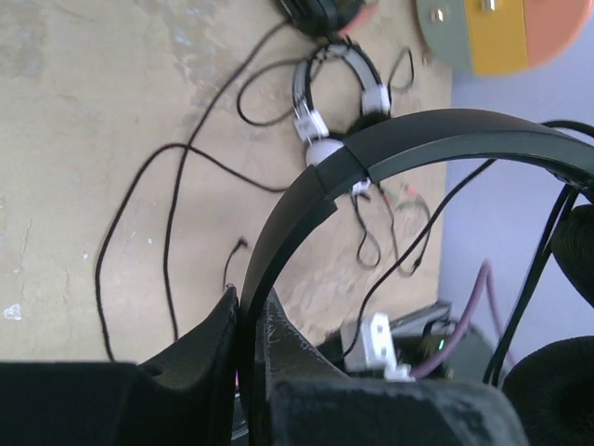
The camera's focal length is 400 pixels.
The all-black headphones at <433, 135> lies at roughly 0.098 m from the camera.
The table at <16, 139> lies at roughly 0.361 m from the camera.
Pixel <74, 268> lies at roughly 0.410 m from the camera.
